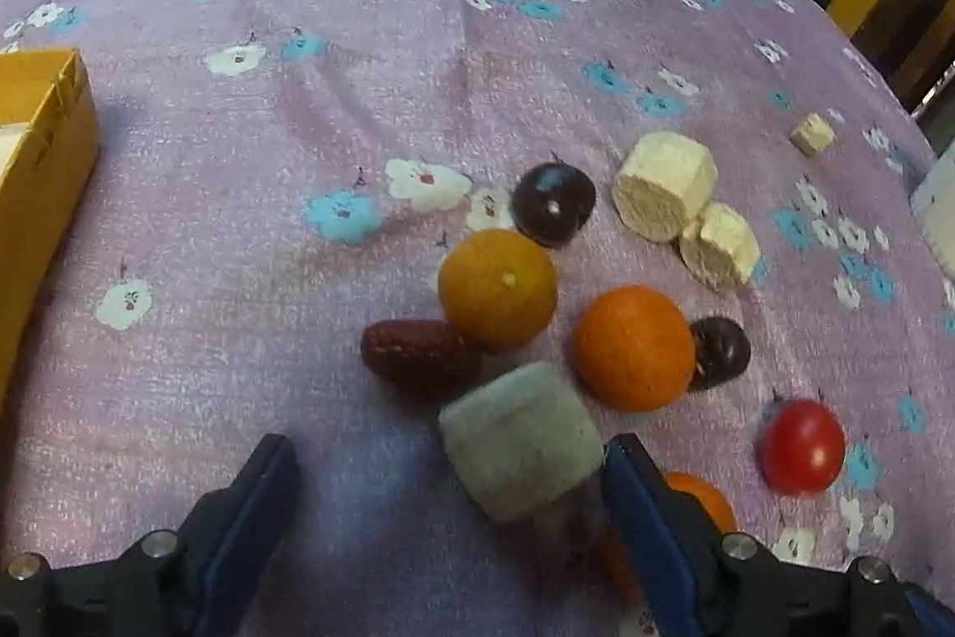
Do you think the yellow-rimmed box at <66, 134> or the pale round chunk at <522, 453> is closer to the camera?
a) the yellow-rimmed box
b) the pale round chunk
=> b
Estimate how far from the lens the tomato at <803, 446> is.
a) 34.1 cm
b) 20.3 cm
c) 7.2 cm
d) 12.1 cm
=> d
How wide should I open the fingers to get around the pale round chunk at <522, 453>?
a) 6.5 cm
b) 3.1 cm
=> b
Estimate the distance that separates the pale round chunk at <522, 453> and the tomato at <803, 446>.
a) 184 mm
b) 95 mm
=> b
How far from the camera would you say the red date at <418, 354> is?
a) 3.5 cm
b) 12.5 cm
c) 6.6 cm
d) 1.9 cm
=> b
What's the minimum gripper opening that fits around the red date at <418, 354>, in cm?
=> 2.1 cm
